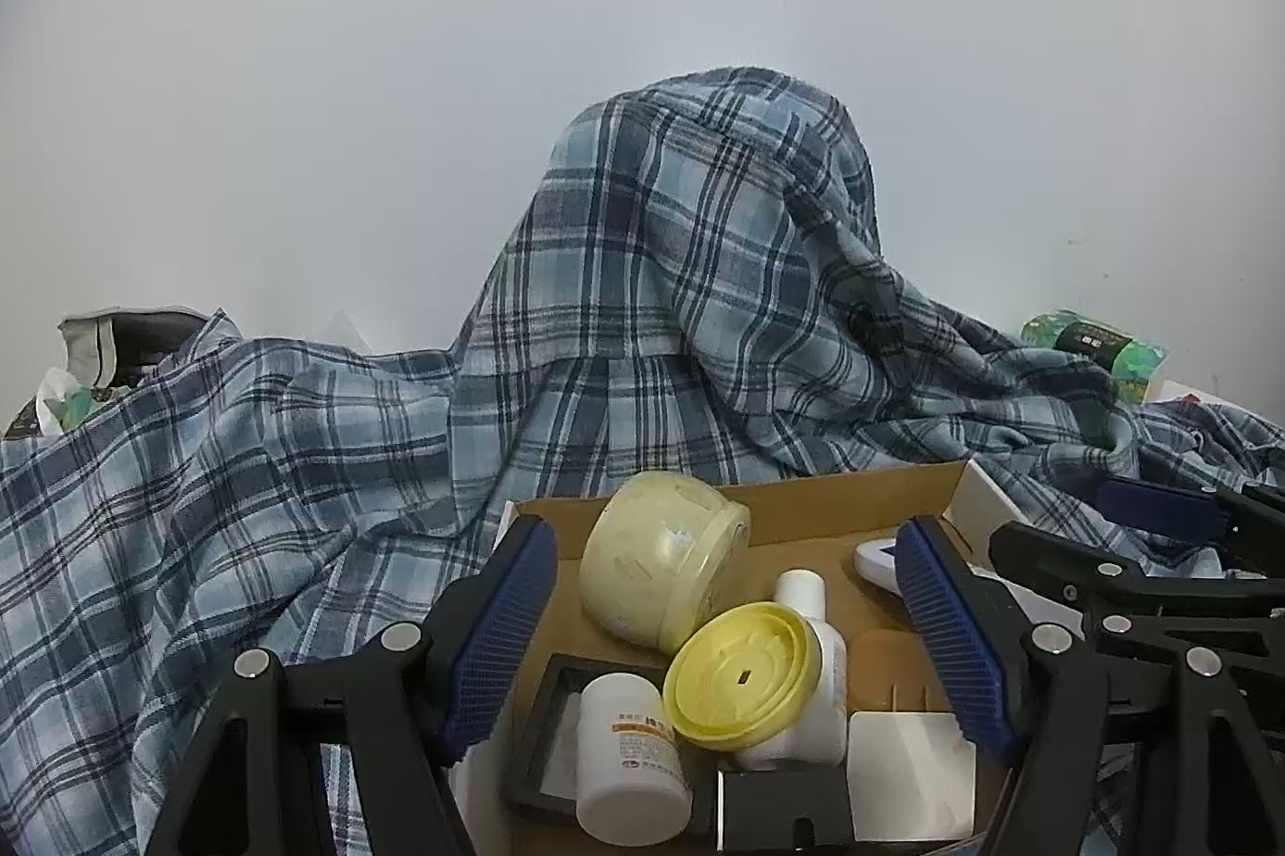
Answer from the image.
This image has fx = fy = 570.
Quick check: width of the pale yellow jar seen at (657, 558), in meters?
0.050 m.
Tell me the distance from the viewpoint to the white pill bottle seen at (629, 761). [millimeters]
131 mm.
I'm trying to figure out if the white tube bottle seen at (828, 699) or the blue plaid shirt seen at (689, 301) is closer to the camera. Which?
The white tube bottle.
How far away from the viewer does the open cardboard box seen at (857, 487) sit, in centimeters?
27.9 cm.
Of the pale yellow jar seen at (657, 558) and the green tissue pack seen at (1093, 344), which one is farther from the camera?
The green tissue pack.
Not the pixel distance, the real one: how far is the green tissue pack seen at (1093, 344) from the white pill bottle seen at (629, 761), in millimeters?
472 mm.
